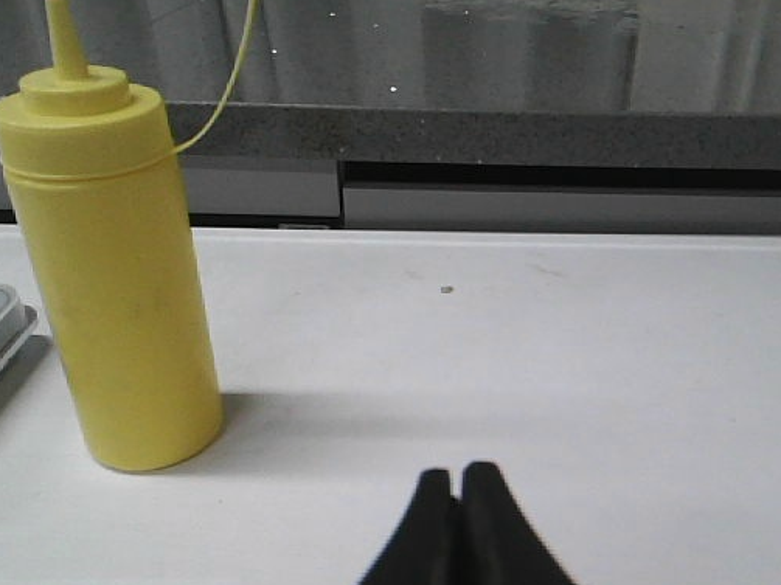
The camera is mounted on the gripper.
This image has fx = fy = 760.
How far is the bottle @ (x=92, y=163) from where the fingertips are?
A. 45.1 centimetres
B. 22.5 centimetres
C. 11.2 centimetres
B
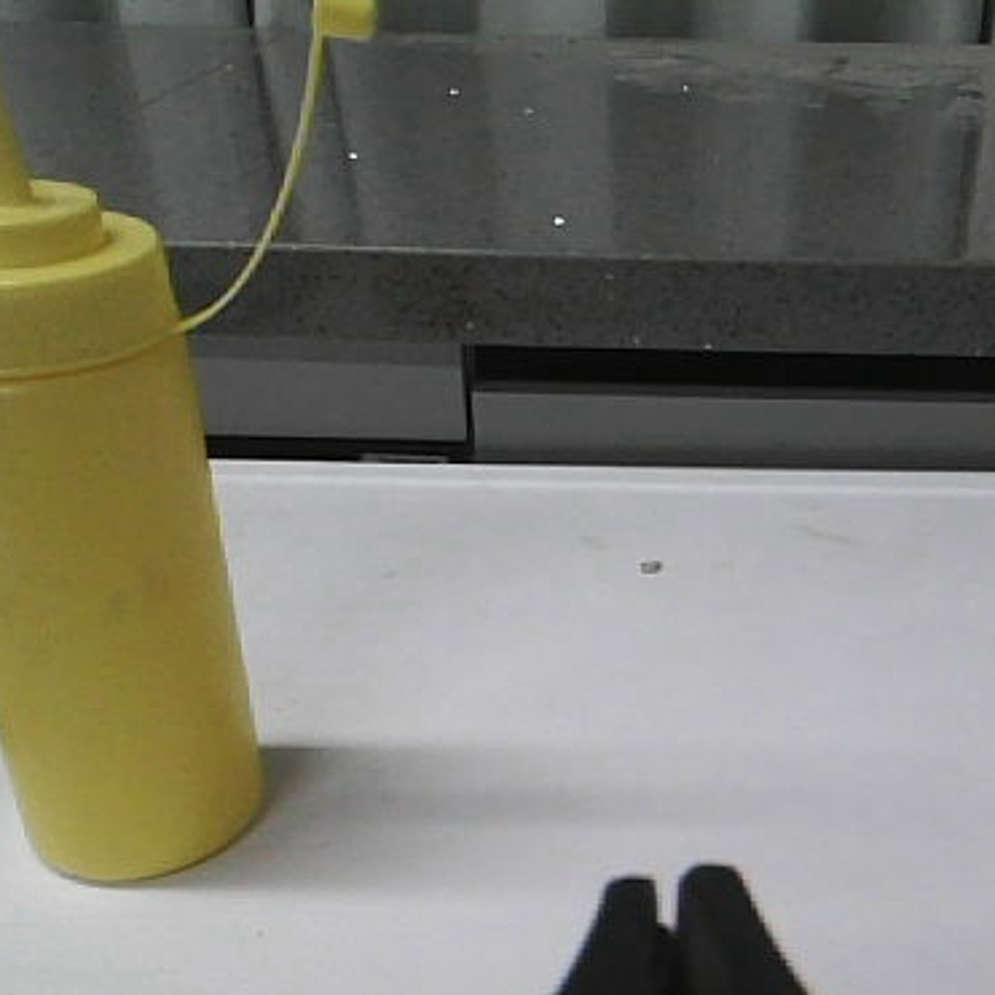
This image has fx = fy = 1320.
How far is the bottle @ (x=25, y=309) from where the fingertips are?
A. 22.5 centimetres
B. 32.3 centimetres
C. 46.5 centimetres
A
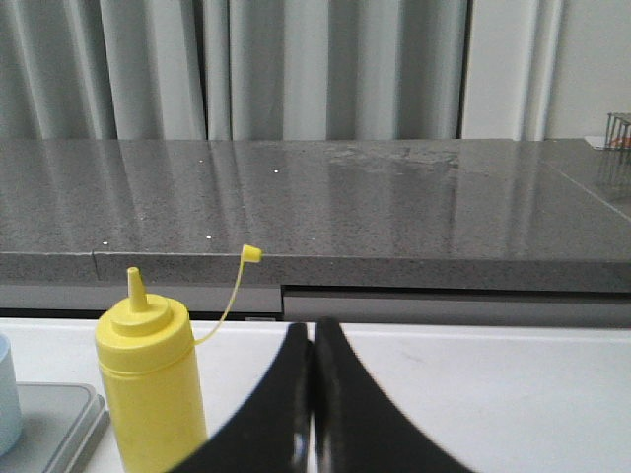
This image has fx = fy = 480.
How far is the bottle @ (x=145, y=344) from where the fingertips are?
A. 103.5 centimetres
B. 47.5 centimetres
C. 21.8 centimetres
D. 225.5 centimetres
C
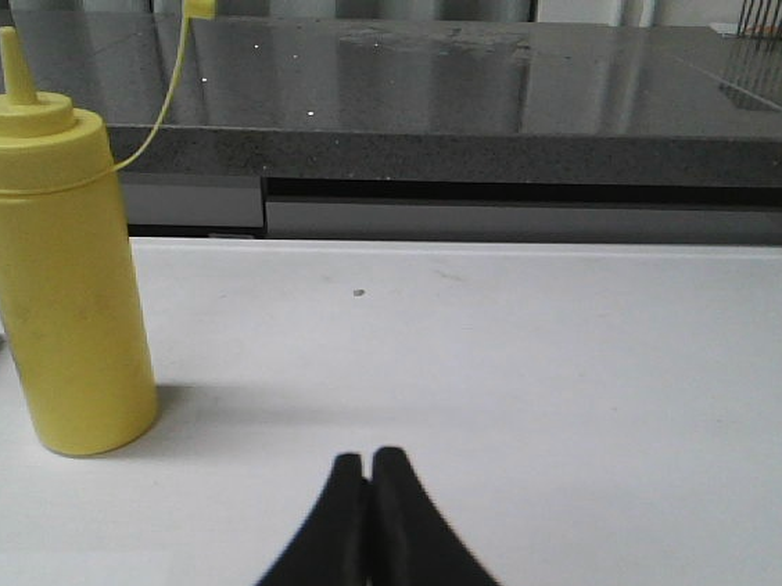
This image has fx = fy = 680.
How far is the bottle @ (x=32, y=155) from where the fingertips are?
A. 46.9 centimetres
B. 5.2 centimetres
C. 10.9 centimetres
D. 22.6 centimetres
D
